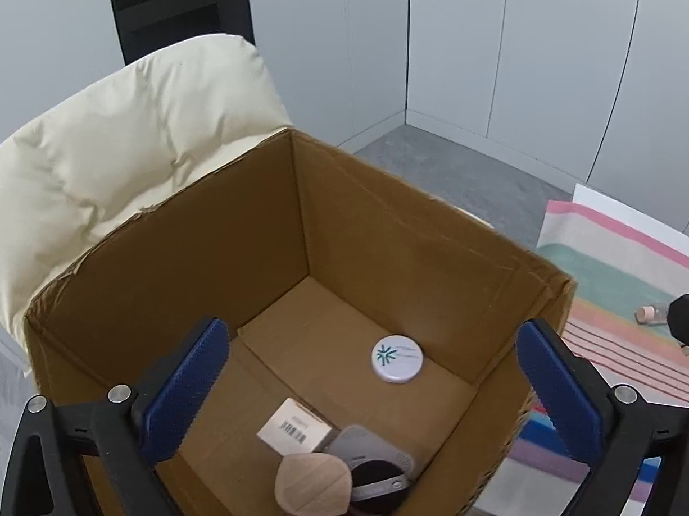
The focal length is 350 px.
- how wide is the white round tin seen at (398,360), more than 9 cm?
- no
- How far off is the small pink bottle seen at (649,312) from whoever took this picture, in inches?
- Depth: 12.6 in.
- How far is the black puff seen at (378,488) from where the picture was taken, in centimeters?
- It's 22.5 cm away.
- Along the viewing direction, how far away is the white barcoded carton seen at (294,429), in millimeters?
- I'd say 263 mm.
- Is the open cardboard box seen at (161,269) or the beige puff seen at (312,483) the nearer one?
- The beige puff, it seems.
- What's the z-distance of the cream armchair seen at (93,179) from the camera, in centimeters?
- Around 32.1 cm.
